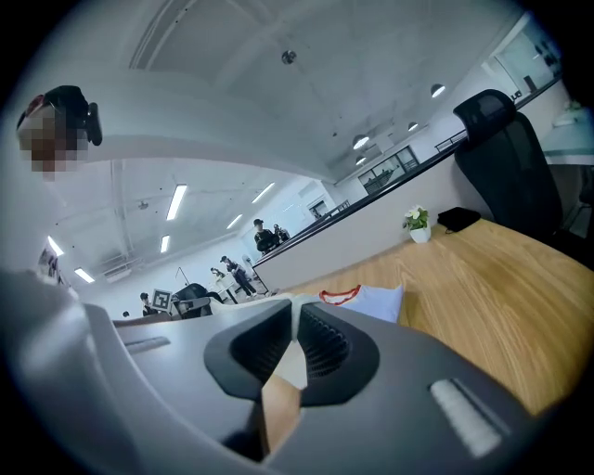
Quick one: depth of point (194, 142)? A rough figure will do. Write numbers in words.
=> Nine hundred forty-four millimetres
Which of point (356, 236) and point (274, 160) is the camera farther from?
=> Point (274, 160)
What's the 3D distance point (310, 285) to point (274, 160)? A rough figure will do. Write numbers in words.
=> Two thousand forty-eight millimetres
How far does the camera sit from point (171, 214)? A rough figure will do. Write numbers in words.
=> Two thousand five hundred nineteen millimetres
